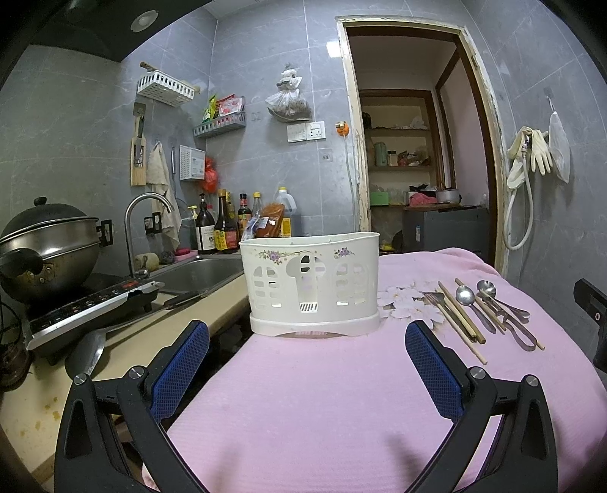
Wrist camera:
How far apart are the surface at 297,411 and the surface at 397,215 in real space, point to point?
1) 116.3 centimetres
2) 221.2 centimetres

2) 221.2 centimetres

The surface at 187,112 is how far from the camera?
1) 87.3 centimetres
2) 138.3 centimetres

1) 87.3 centimetres

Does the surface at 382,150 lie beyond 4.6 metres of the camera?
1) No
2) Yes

1) No

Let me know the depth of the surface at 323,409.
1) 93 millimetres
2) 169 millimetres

2) 169 millimetres

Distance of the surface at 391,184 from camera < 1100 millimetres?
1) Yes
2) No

2) No

